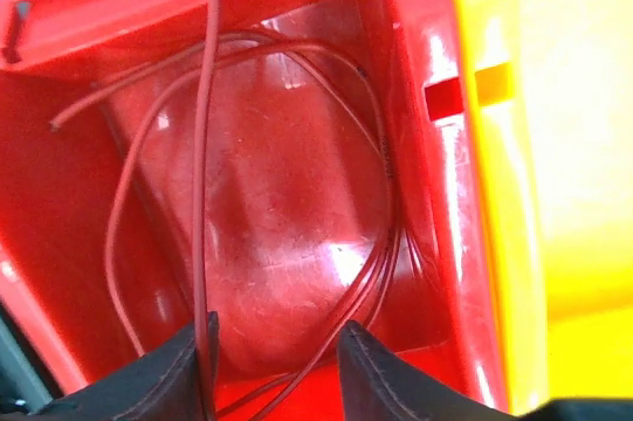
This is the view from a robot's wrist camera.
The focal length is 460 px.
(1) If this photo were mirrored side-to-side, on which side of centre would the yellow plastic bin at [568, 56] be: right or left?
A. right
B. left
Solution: B
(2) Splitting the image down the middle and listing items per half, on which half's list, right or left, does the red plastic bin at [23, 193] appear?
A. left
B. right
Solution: A
